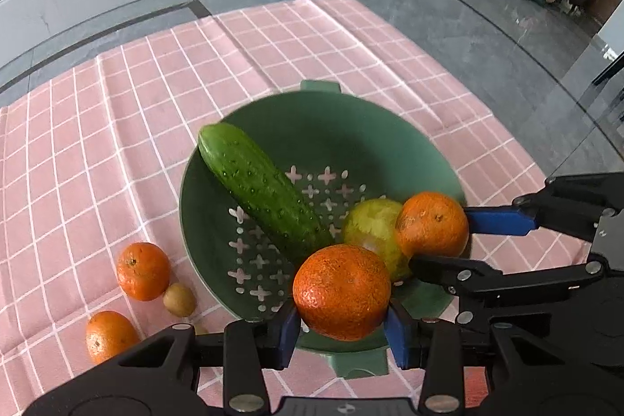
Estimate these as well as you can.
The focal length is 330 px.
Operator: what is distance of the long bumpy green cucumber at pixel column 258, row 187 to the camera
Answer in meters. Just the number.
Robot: 0.20
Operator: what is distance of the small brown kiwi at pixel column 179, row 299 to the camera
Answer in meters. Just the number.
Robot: 0.21
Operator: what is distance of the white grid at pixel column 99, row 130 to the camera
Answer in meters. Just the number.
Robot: 0.27
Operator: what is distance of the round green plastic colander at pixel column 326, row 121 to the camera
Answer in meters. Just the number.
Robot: 0.27
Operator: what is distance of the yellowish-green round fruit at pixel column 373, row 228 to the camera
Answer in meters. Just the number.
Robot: 0.23
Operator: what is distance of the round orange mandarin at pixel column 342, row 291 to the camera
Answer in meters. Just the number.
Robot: 0.13
